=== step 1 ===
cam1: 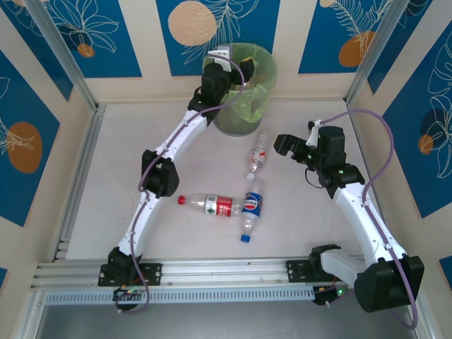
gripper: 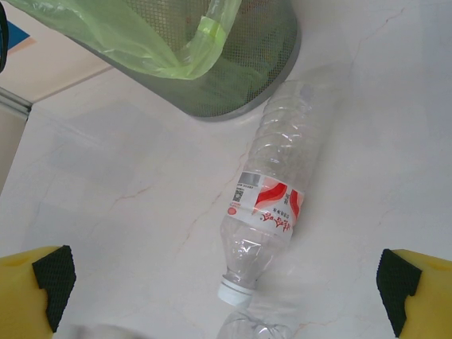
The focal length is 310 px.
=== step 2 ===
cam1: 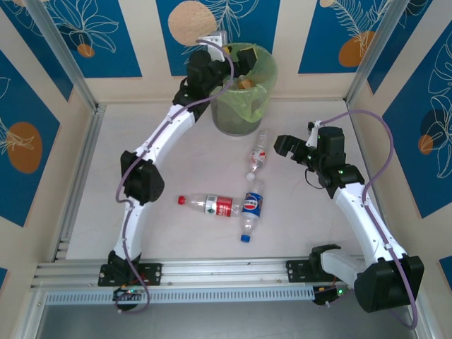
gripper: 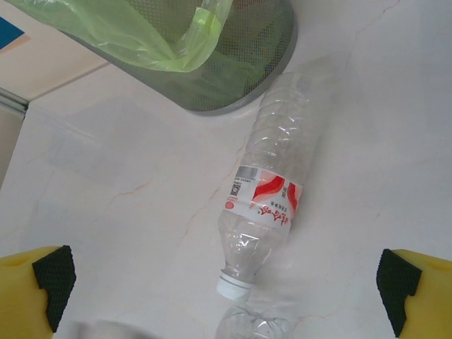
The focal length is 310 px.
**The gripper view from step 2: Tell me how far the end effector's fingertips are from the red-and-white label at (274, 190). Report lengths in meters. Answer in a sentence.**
That's about 0.19 metres.

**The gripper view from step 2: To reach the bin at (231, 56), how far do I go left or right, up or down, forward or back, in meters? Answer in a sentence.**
Travel 0.01 metres to the right, 0.01 metres up and 0.28 metres forward.

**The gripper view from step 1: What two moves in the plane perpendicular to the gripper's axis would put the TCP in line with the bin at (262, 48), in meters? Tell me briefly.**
About 0.04 metres to the right and 0.02 metres up.

